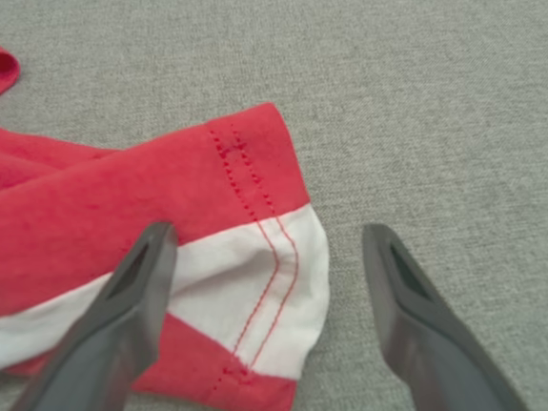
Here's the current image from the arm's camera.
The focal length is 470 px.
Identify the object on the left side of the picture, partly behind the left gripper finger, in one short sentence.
It is a red piece of fabric with a white stripe and a stitched edge.
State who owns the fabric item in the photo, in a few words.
Can't tell from the photo
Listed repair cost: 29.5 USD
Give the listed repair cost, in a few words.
29.5 USD
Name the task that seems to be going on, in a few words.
Handling or folding a garment
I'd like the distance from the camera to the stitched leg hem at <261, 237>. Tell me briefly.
Measured from the camera, the stitched leg hem at <261, 237> is 10.7 centimeters away.
